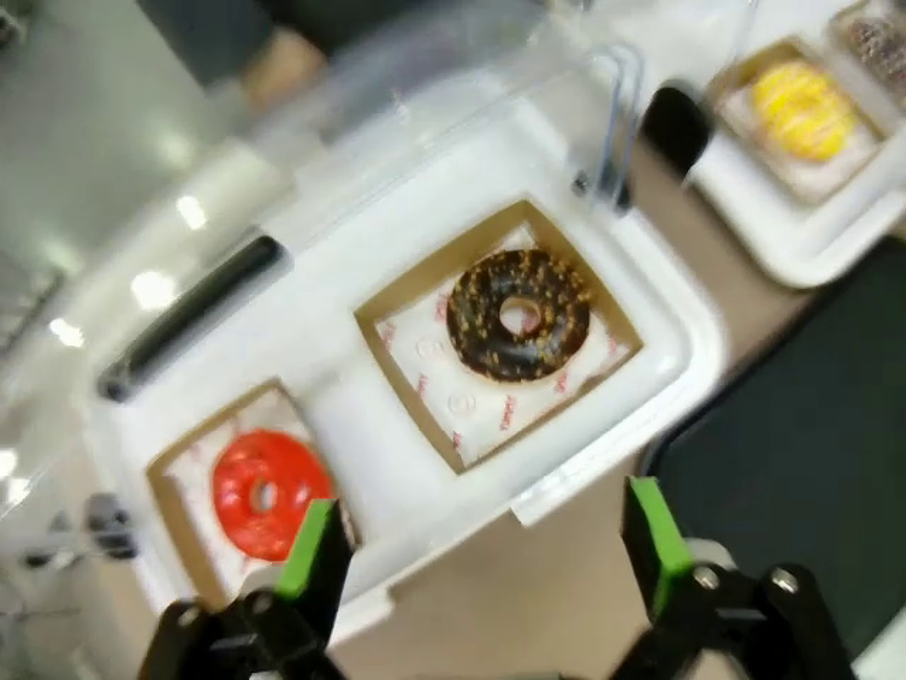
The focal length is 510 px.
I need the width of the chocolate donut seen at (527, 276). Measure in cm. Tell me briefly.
Somewhere near 9.2 centimeters.
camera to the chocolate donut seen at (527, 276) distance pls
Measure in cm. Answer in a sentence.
Its depth is about 32.8 centimeters.
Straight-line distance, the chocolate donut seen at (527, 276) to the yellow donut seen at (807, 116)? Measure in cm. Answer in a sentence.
That's roughly 28.3 centimeters.
